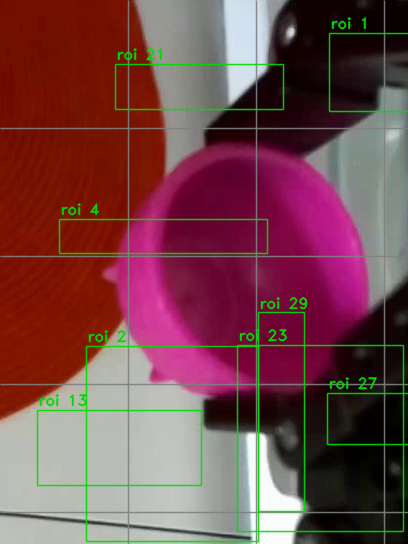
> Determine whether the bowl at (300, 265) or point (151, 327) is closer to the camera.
Point (151, 327).
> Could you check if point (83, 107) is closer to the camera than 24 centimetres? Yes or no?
No.
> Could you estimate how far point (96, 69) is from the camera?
Approximately 40.7 centimetres.
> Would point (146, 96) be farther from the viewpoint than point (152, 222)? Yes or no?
Yes.
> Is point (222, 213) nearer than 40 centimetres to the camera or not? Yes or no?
Yes.
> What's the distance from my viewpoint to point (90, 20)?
Approximately 41.6 centimetres.
